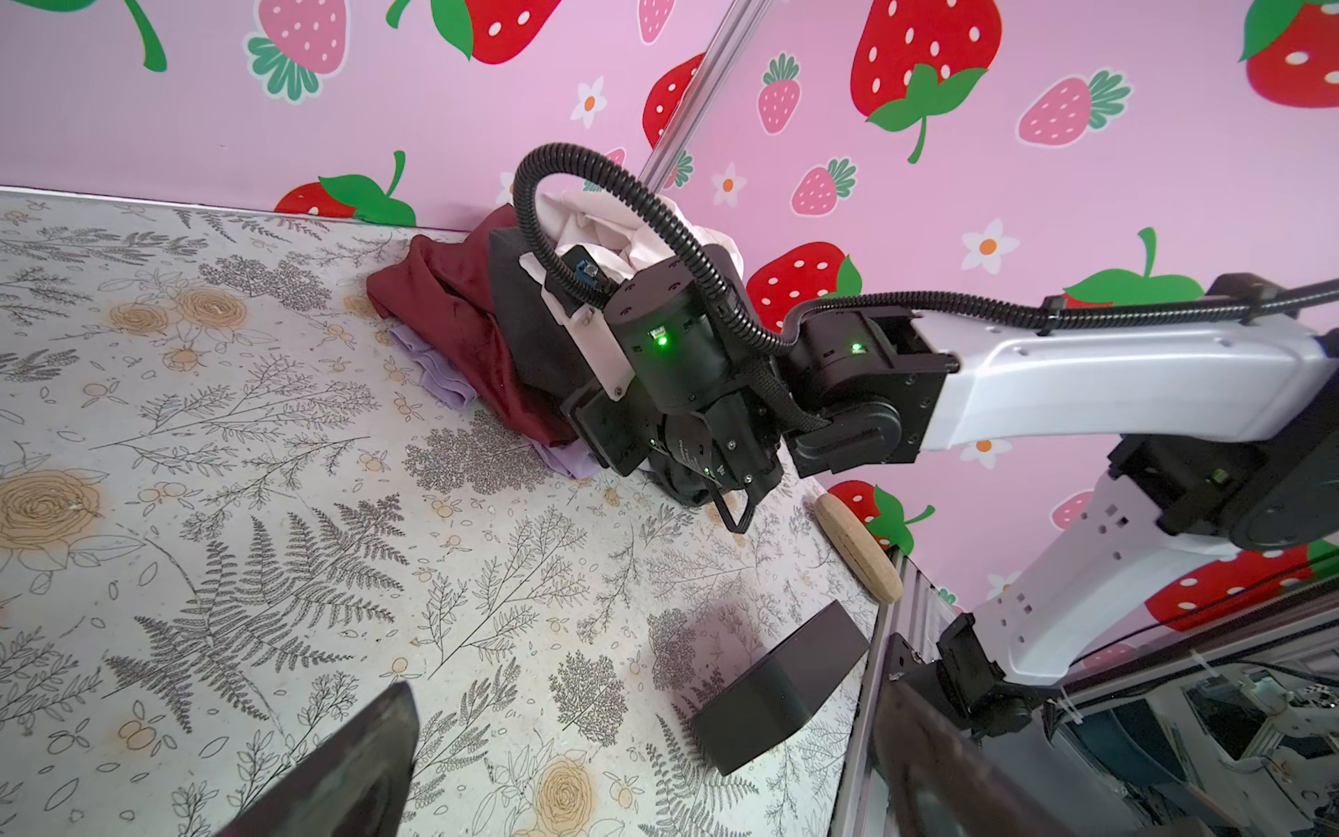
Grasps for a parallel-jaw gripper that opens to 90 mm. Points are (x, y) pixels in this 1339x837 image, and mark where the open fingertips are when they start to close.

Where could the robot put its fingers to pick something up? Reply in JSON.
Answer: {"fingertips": [[754, 623], [838, 711]]}

